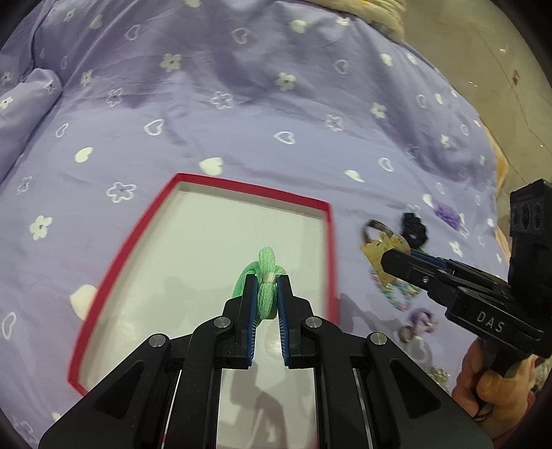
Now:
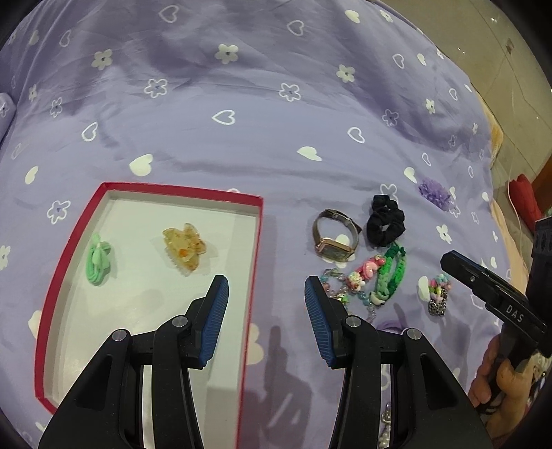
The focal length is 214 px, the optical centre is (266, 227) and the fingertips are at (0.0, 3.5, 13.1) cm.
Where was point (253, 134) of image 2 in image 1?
[309, 155]
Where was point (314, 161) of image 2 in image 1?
[358, 182]
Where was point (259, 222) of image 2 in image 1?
[328, 224]
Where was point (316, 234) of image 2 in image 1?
[366, 238]
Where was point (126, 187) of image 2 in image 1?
[202, 181]
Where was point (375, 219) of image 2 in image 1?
[407, 228]
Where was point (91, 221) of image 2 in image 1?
[162, 207]
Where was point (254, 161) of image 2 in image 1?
[312, 177]
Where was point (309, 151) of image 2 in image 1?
[353, 173]
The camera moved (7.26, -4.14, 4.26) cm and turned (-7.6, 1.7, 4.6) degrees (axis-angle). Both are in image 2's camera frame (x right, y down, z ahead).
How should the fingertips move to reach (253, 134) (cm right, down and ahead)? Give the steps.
Match in image 1: (309, 155)
Lens distortion: too large to triangulate
Depth ≈ 29.4 cm
Right of the camera ≈ -1.9 cm
Down from the camera ≈ -13.6 cm
Offset = (right, down, depth) − fingertips = (-1.9, -13.6, 29.4) − (0.0, 3.5, 13.1) = (-1.9, -17.1, 16.3) cm
Would the fingertips close on that exact spot? no
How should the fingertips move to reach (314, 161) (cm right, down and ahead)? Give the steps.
Match in image 1: (358, 182)
Lens distortion: too large to triangulate
Depth ≈ 29.4 cm
Right of the camera ≈ 7.0 cm
Down from the camera ≈ -9.6 cm
Offset = (right, down, depth) − fingertips = (7.0, -9.6, 29.4) − (0.0, 3.5, 13.1) = (7.0, -13.1, 16.3) cm
Would the fingertips close on that exact spot? no
